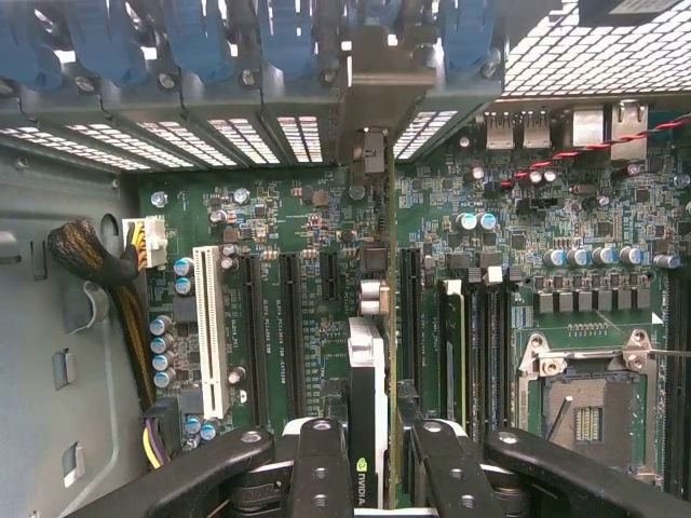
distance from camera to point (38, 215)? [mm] 151 millimetres.
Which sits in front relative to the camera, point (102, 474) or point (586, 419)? Point (102, 474).
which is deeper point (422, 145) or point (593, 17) Point (422, 145).
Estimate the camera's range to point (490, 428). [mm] 226 millimetres.
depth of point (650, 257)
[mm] 224 millimetres.
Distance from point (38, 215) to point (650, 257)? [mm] 283 millimetres.
